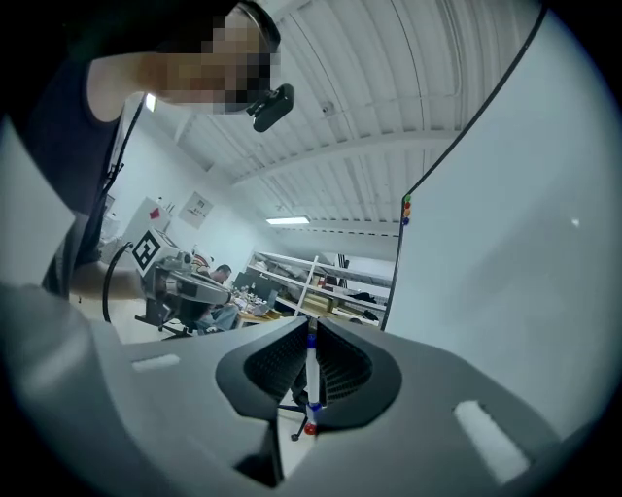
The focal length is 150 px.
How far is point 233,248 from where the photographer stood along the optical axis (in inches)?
117.75

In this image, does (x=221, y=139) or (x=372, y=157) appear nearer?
(x=372, y=157)

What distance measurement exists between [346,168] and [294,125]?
815 mm

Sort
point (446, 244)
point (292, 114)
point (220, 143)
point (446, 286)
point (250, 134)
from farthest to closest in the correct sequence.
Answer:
point (220, 143) → point (250, 134) → point (292, 114) → point (446, 244) → point (446, 286)

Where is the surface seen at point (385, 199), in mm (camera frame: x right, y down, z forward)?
(1045, -689, 1952)

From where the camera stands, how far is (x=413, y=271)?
1.114 feet

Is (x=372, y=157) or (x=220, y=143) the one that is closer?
(x=372, y=157)

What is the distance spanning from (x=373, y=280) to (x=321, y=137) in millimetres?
2114

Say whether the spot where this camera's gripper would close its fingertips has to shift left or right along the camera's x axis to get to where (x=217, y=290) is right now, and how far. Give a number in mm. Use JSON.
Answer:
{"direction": "left", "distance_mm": 149}

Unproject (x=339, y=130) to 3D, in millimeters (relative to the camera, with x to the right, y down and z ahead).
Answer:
(281, -1245, 1314)

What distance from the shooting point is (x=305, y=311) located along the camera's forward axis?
2177mm

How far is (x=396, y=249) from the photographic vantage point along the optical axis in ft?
8.542

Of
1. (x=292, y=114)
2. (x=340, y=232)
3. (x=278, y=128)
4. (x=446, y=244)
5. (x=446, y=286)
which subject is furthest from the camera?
(x=340, y=232)

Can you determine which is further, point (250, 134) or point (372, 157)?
point (250, 134)

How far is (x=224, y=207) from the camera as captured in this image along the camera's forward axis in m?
2.702

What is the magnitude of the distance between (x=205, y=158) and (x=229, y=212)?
125.0 centimetres

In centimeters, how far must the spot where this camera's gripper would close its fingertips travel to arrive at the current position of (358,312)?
216.4

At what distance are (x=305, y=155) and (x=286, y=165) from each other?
1.003 feet

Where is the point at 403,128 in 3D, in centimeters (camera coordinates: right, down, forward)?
(85.4, -111.9, 102.8)

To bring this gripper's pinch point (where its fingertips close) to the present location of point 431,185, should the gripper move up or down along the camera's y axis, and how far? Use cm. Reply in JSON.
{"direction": "up", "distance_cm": 23.6}

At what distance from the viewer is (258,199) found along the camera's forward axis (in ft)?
10.320

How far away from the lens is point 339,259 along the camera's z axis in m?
4.909

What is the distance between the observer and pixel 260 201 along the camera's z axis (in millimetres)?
3161

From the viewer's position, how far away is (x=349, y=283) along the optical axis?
525.3 cm

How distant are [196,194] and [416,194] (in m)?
3.173

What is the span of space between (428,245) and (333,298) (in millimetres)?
2069

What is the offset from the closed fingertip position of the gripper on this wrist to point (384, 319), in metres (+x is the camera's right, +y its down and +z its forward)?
(0.215, 0.162, 0.273)
